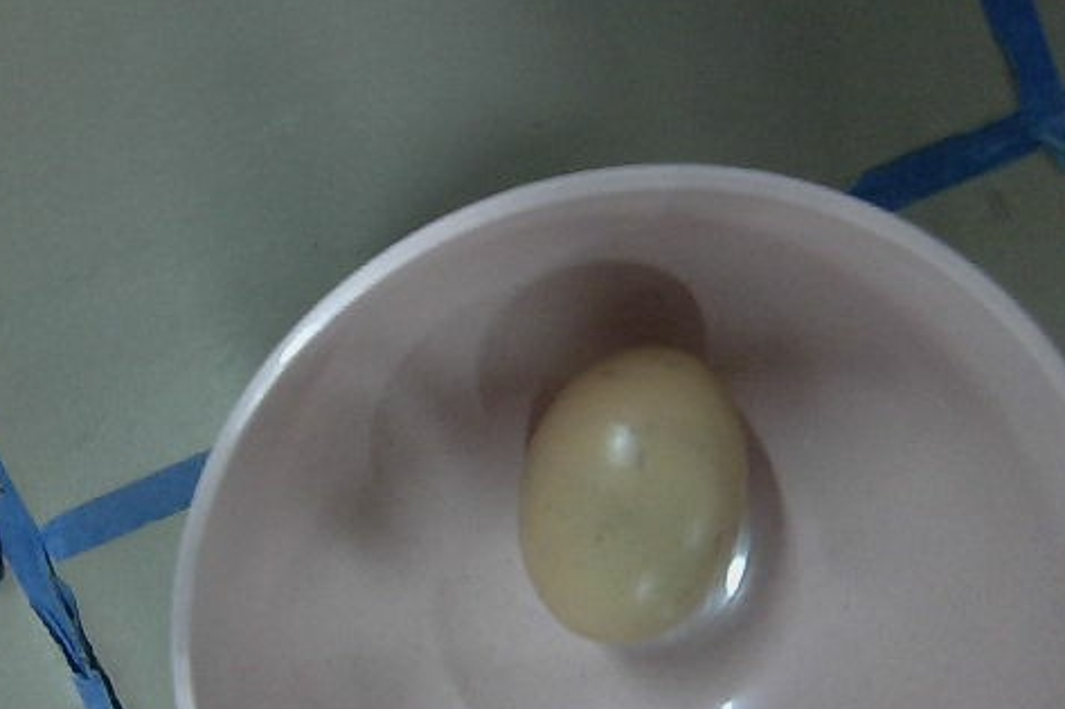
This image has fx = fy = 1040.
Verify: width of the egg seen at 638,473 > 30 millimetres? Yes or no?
yes

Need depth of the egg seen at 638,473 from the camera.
19.0 centimetres

